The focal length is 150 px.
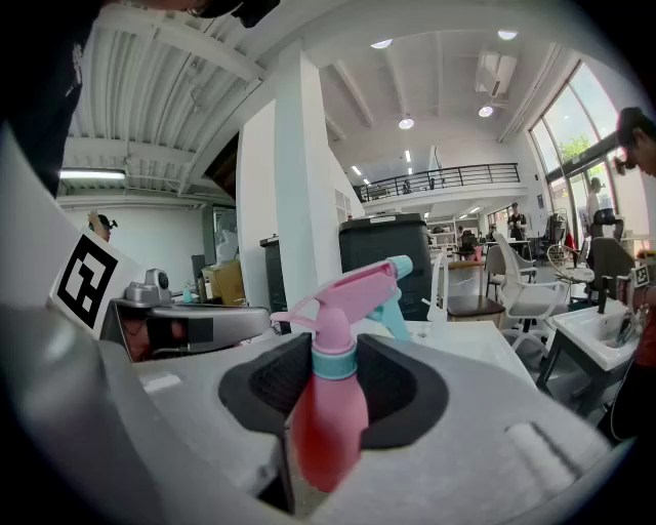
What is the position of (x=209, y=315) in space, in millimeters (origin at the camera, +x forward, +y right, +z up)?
(99, -94, -44)

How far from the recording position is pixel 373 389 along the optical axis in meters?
0.079

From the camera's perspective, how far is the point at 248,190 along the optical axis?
1.353 m

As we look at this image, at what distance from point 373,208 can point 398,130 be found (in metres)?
3.103

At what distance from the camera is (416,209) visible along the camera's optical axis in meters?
5.688

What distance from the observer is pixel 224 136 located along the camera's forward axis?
1349 mm

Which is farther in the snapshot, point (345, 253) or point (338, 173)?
point (338, 173)

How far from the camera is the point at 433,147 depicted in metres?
4.291

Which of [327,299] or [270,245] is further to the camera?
[270,245]

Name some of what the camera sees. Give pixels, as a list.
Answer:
- pink spray bottle (326, 410)

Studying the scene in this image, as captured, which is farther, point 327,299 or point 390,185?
point 390,185

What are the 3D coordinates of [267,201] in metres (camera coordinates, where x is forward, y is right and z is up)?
(1.524, -0.674, 0.612)

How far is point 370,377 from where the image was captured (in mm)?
83

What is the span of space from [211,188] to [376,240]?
10.925ft

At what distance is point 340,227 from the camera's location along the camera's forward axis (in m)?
0.871

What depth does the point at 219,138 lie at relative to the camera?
1354mm

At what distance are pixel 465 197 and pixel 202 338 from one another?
6.756 meters

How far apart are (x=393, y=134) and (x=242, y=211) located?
601.1 centimetres
